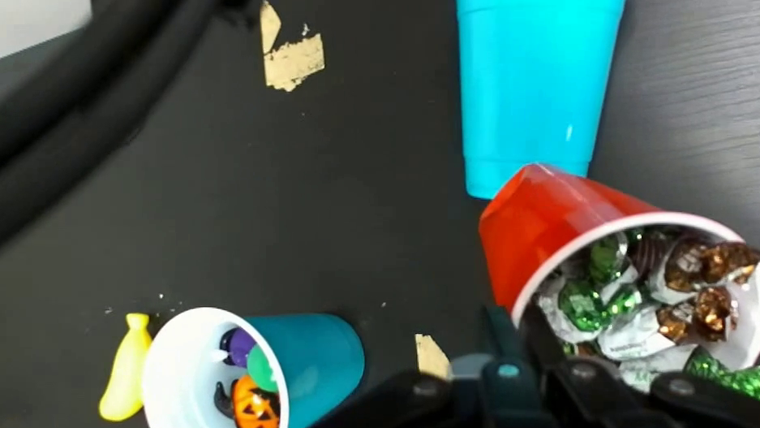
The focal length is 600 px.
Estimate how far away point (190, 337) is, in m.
0.345
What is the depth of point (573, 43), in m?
0.290
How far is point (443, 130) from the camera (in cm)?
37.8
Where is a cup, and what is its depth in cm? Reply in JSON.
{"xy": [538, 28], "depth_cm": 28.7}
